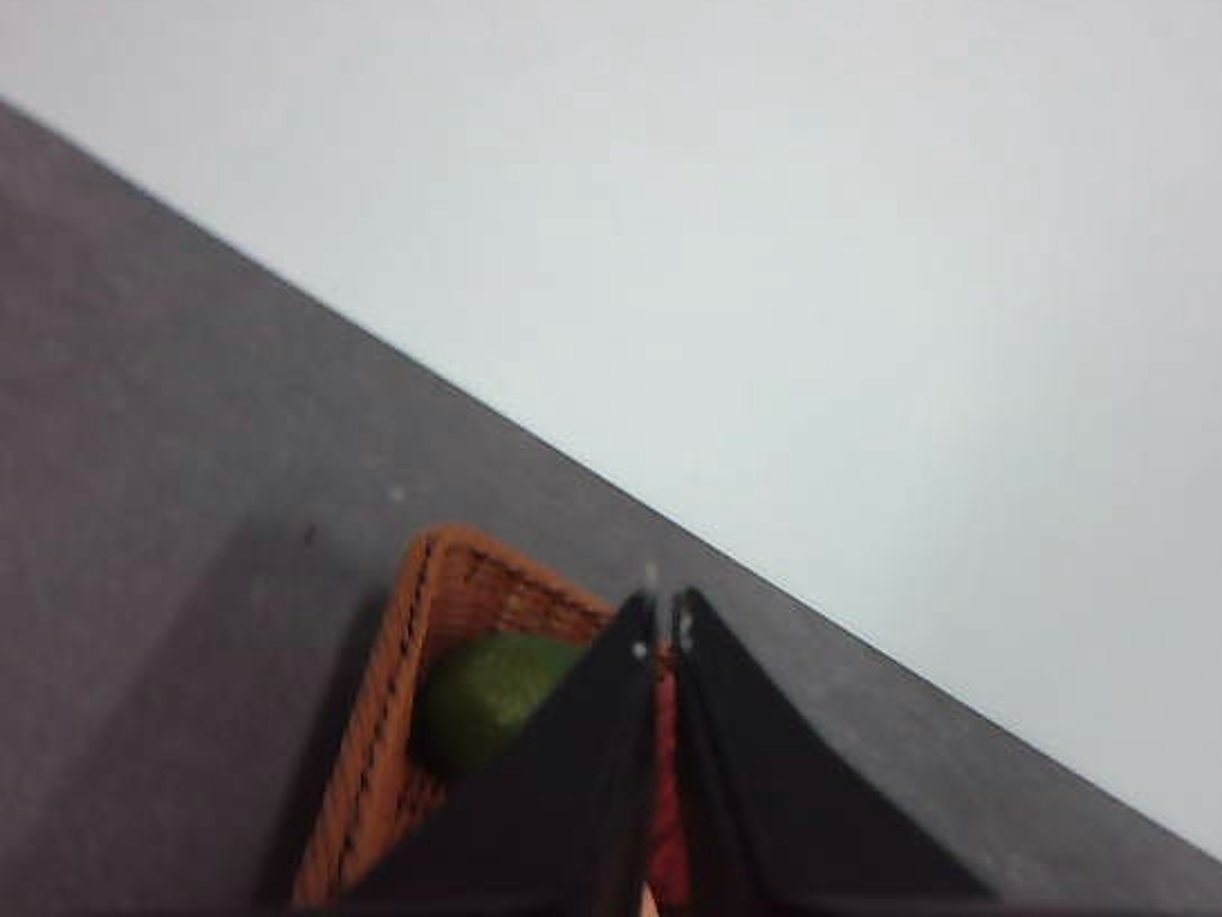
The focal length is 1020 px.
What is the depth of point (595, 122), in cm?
70.7
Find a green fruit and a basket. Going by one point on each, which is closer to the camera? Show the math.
Green fruit: pixel (489, 698), depth ≈ 36.0 cm
Basket: pixel (391, 716), depth ≈ 30.4 cm
Compare the depths: 30.4 < 36.0
Closer to the camera: basket
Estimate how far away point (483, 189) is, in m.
0.72
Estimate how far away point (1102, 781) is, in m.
0.93
